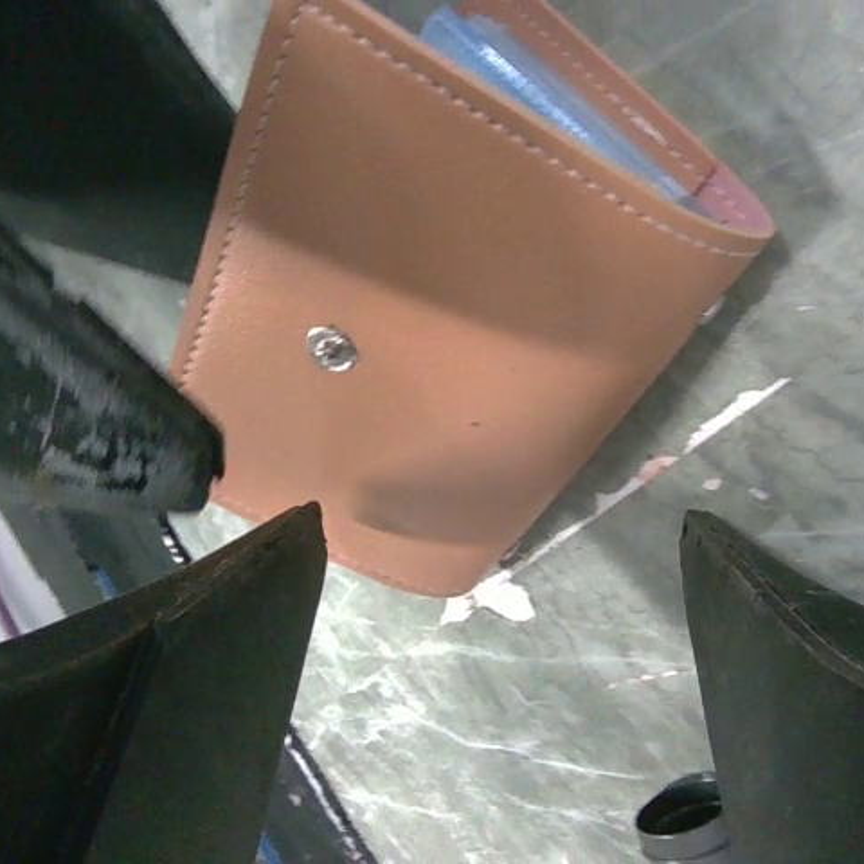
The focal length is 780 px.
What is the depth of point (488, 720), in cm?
20.8
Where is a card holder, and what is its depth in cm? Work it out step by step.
Pixel: (459, 283)
Opposite edges: (236, 132), (606, 436)
Size in the image = sqrt((606 - 236)**2 + (436 - 132)**2) = 479 px
Physical size ~ 7.9 cm
Depth = focal length * physical size / size in the image = 780 * 7.9 / 479 = 12.9 cm
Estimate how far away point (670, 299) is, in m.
0.12
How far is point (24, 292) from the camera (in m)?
0.08
